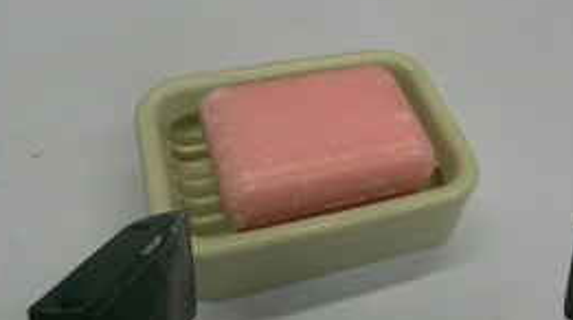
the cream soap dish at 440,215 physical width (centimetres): 12.1
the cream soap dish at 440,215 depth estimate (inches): 7.1
